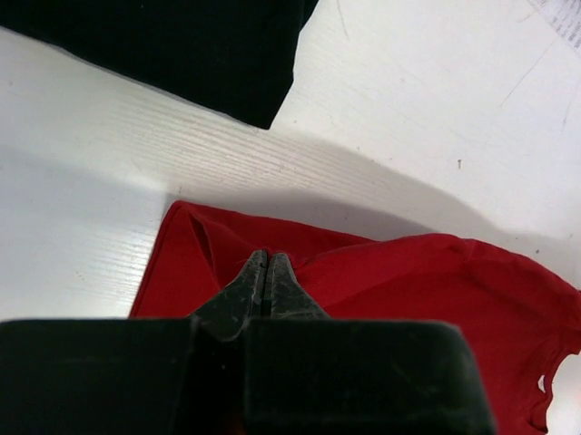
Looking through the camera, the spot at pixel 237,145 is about 25 centimetres away.
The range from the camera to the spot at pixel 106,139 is 22 centimetres.
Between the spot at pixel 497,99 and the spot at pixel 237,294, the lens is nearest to the spot at pixel 237,294.
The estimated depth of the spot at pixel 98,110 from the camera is 21 centimetres.
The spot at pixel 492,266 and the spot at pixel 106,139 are 39 centimetres apart.
